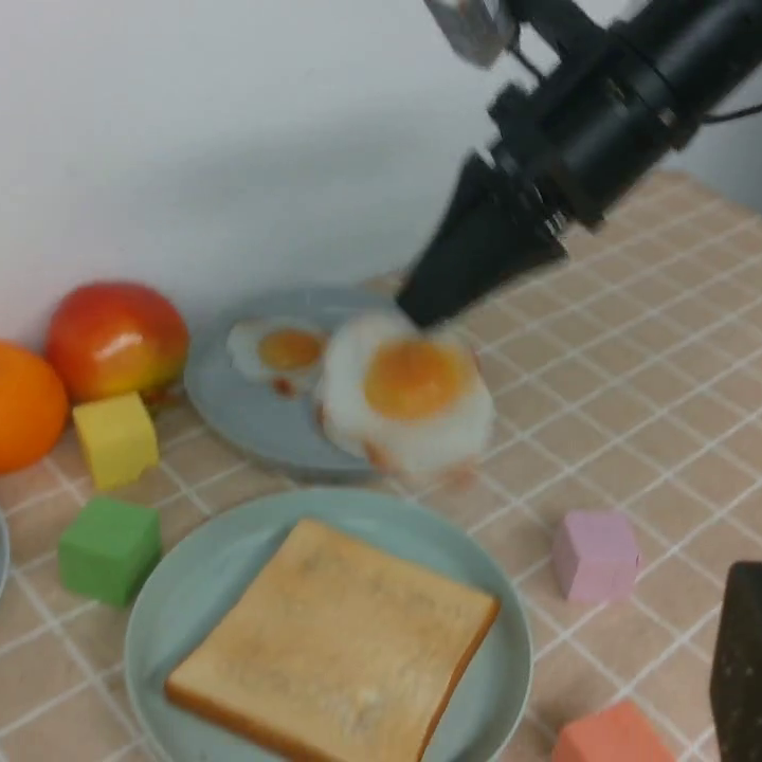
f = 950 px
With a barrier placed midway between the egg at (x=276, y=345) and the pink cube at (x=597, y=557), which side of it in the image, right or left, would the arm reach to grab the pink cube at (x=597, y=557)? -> right
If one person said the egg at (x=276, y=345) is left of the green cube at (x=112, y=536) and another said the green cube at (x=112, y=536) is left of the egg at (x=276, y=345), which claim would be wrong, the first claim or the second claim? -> the first claim
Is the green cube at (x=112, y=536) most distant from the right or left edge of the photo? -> right
